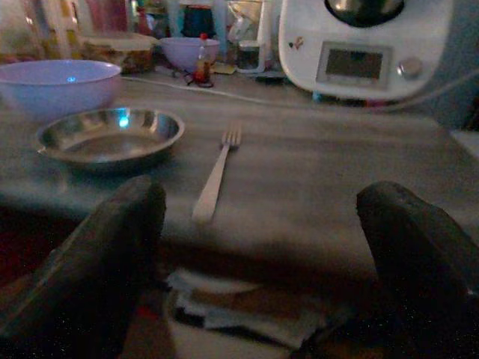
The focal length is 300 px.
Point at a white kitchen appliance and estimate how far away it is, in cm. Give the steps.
Pixel: (367, 45)
Opposite edges: (279, 51), (444, 51)
Span in the image = 444 - 279 = 165 px
Real span ~ 26.5 cm
Depth = focal length * real span / span in the image = 300 * 26.5 / 165 = 48.2 cm
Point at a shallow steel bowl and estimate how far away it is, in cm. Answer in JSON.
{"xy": [111, 134], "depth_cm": 32.7}
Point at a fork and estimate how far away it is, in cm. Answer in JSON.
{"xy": [215, 176], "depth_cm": 28.0}
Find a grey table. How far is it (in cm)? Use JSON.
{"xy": [314, 172], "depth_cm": 30.6}
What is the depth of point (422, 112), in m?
0.51
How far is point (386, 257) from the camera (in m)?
0.08
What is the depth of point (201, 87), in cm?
55.7
